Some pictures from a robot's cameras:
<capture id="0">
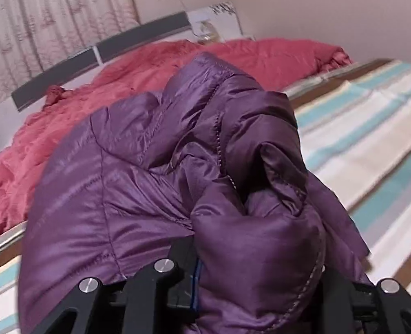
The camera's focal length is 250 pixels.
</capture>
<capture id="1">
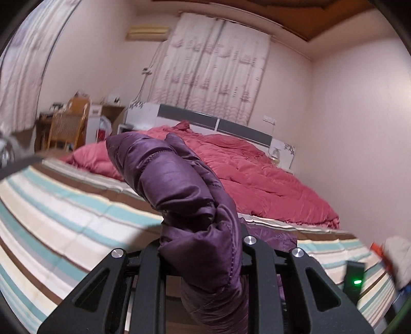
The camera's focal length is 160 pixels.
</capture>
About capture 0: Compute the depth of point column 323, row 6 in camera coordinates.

Point column 323, row 6 sits 54.8 inches from the camera.

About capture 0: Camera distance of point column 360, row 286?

From where the picture was taken, point column 360, row 286 is about 2.7 inches away.

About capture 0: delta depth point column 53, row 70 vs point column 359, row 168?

From the viewpoint, point column 53, row 70 is farther than point column 359, row 168 by approximately 62.8 inches.

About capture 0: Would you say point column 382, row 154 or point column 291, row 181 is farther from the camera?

Seen from the camera, of point column 382, row 154 and point column 291, row 181 the further one is point column 382, row 154.

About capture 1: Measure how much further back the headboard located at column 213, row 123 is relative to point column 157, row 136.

The headboard located at column 213, row 123 sits deeper in the scene than point column 157, row 136, by 42.1 inches.

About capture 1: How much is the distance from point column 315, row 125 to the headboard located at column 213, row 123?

The distance separating point column 315, row 125 and the headboard located at column 213, row 123 is roughly 68.8 inches.

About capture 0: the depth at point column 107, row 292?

The depth at point column 107, row 292 is 2.9 inches.

